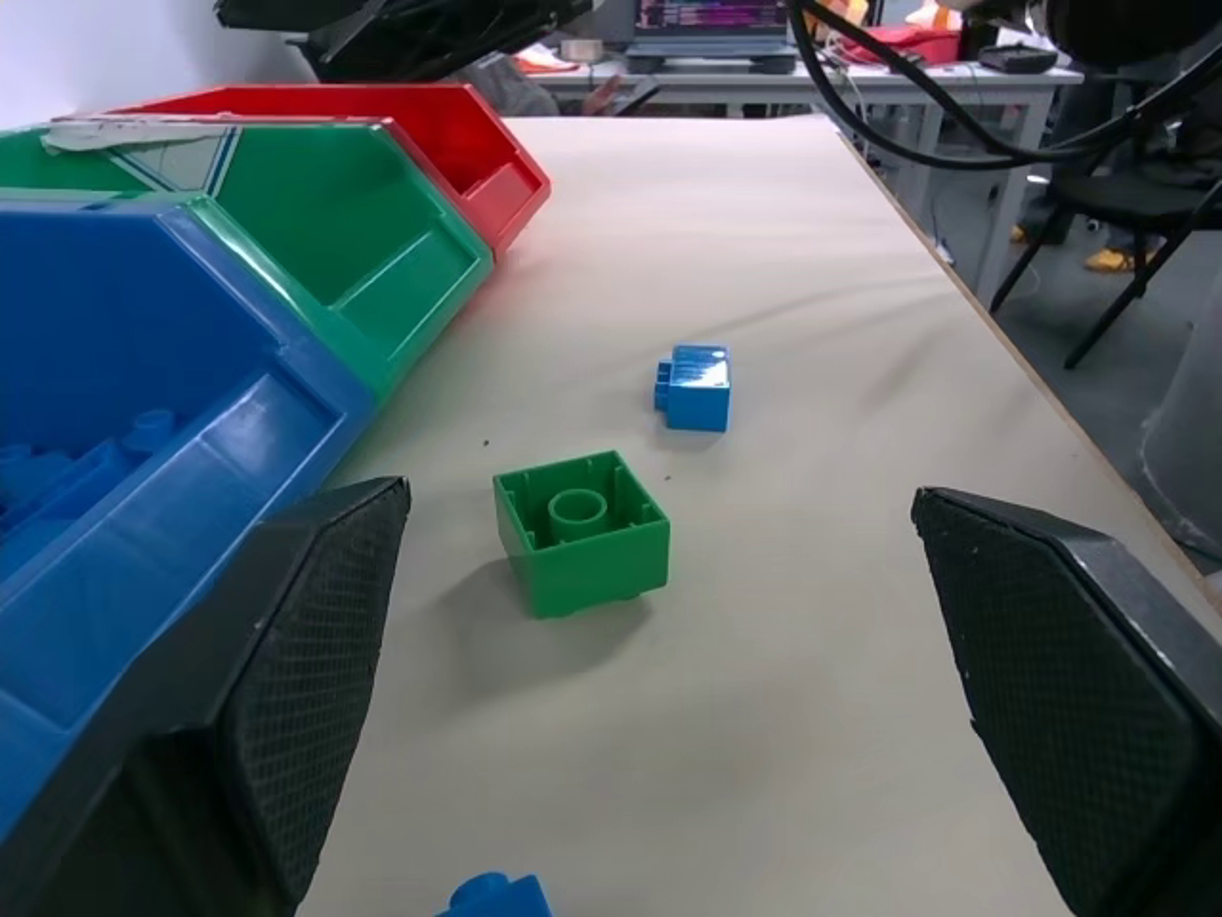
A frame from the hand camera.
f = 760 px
1. For this image, determine the depth of the red block near (447, 128). Measure in cm. Tell me briefly.
The depth at the red block near (447, 128) is 38.4 cm.
2. Checking: how far is the blue block near (694, 381) from my camera right now (cm)? Answer in a sentence.
In camera coordinates, the blue block near (694, 381) has a depth of 24.1 cm.
3. How much jaw opening does the blue block near (694, 381) require (cm)? Answer in a sentence.
From the image, the width of the blue block near (694, 381) is estimated at 2.4 cm.
4. Tell me how far into the scene the green block near (583, 530) sits, measured from the camera. Measure in cm. Answer in a sentence.
Along the camera's viewing axis, the green block near (583, 530) is 16.9 cm out.
